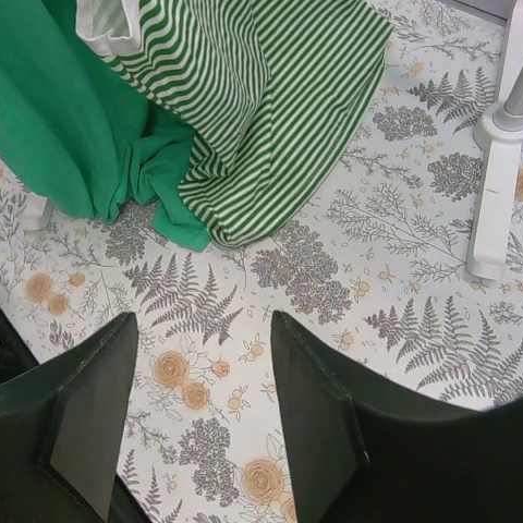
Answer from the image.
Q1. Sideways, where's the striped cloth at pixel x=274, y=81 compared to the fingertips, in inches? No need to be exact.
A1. Estimate: 3 inches right.

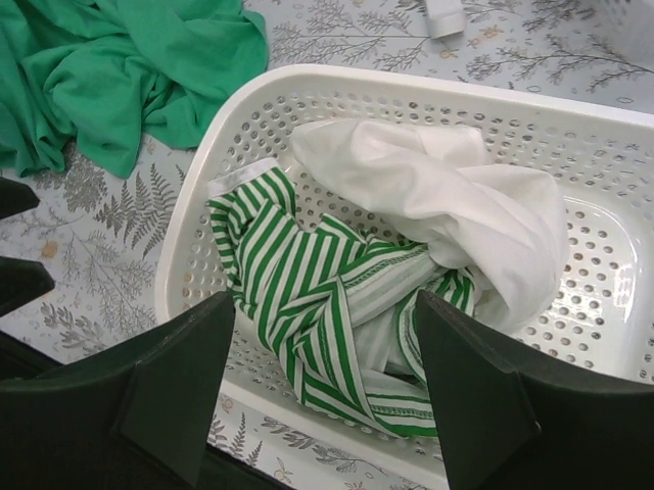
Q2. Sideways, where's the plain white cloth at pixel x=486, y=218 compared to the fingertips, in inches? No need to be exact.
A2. Estimate: 4 inches right.

